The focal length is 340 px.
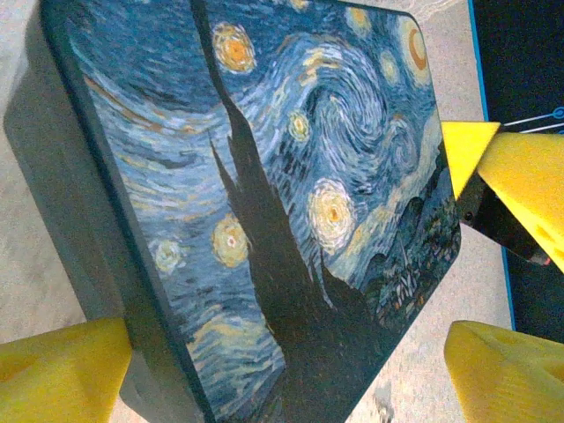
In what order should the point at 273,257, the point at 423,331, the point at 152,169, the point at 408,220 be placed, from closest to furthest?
the point at 152,169 < the point at 273,257 < the point at 408,220 < the point at 423,331

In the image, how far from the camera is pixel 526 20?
550 mm

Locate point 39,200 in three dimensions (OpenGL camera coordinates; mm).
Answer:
(-78, 3, -108)

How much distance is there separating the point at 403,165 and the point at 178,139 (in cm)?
10.4

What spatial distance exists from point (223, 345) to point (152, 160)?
0.135ft

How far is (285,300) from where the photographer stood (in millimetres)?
88

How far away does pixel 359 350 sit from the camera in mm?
110

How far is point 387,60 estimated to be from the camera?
5.62 inches

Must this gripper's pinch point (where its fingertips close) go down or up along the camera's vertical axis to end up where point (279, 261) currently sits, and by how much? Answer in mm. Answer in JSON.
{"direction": "up", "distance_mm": 21}

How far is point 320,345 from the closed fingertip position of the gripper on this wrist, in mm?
10

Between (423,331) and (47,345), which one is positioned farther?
(423,331)

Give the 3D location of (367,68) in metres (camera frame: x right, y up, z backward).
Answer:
(0.033, 0.054, -0.130)

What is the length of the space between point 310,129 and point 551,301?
2.174ft

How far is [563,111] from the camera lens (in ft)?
1.742

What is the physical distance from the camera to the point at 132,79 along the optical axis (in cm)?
6.4

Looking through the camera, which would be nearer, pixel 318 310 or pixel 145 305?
pixel 145 305

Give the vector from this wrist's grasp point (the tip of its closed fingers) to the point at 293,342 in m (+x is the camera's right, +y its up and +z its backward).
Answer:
(0.002, 0.000, 0.005)

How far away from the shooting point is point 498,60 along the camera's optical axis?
0.582m

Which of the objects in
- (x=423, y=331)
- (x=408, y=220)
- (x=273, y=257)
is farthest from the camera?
(x=423, y=331)

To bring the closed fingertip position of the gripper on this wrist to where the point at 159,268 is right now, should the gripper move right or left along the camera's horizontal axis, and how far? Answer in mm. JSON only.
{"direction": "left", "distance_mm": 25}

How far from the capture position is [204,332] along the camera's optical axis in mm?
71

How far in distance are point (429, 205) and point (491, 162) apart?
49mm

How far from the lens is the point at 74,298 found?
0.396ft

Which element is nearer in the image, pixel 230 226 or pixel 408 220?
pixel 230 226

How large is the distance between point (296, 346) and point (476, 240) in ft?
1.487

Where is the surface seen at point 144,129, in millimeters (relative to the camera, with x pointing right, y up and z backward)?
(-26, 16, -65)

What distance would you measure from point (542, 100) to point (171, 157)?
67.3 cm
